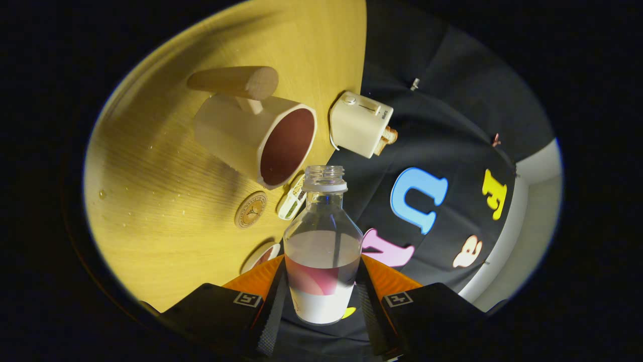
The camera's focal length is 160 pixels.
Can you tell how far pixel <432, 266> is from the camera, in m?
0.613 m
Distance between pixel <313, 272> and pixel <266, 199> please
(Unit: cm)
24.0 cm
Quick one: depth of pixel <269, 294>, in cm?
7.4 cm
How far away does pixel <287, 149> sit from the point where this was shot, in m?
0.140 m
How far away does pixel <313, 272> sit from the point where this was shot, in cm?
9.6 cm
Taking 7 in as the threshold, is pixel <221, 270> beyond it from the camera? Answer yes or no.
yes
